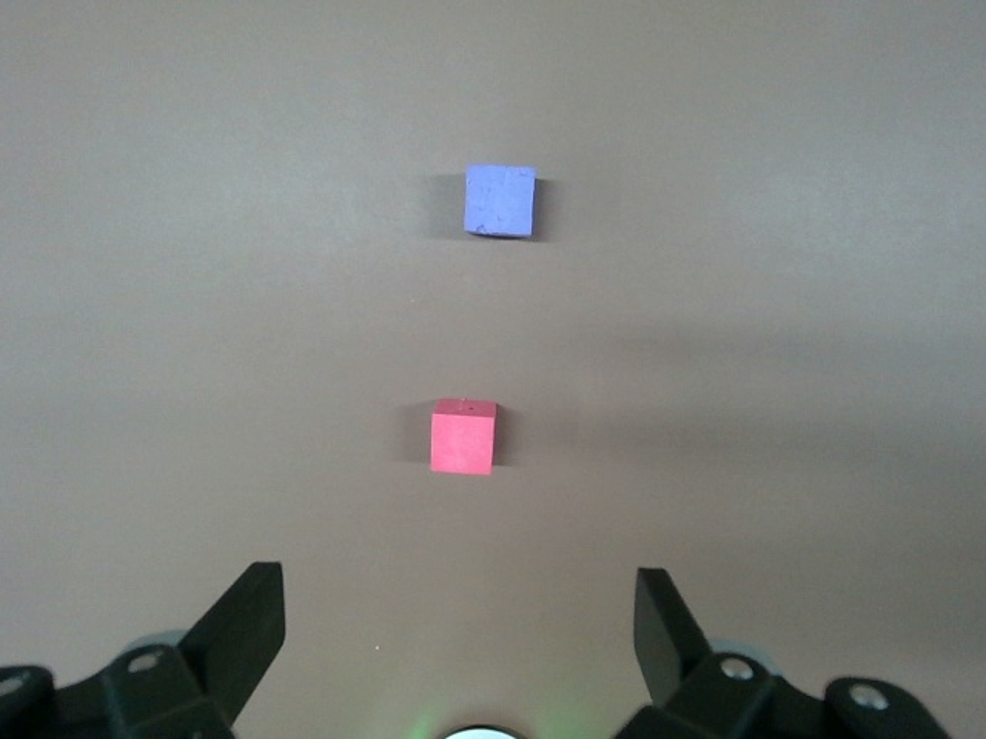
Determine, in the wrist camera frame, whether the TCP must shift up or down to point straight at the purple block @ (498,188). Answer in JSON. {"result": "up"}
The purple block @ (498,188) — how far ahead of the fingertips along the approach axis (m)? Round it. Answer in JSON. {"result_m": 0.39}
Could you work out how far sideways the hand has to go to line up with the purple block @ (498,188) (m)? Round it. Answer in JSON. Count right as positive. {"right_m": 0.01}
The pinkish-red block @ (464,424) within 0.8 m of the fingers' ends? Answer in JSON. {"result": true}
